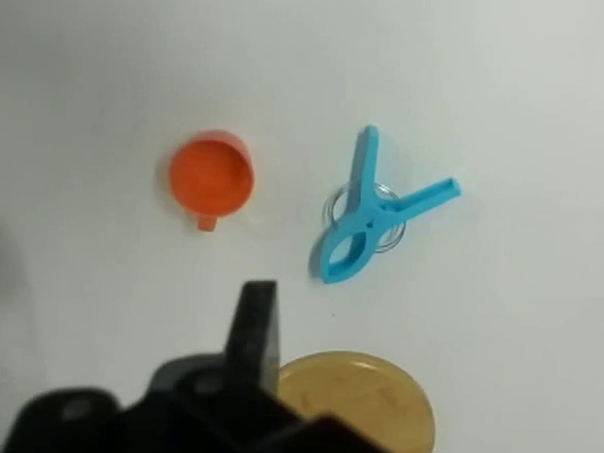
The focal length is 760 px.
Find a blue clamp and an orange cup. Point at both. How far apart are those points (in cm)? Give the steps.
Blue clamp: pixel (372, 215), depth ≈ 54.3 cm
Orange cup: pixel (212, 179), depth ≈ 51.3 cm
Gap across the image ≈ 11.3 cm
Depth gap = 54.3 - 51.3 = 3.0 cm
Straight-line distance = sqrt(gap across the image^2 + depth gap^2) = sqrt(11.3^2 + 3.0^2) = 11.7 cm
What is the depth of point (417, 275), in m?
0.583
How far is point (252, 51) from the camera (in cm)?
51.2
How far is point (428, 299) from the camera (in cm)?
59.2
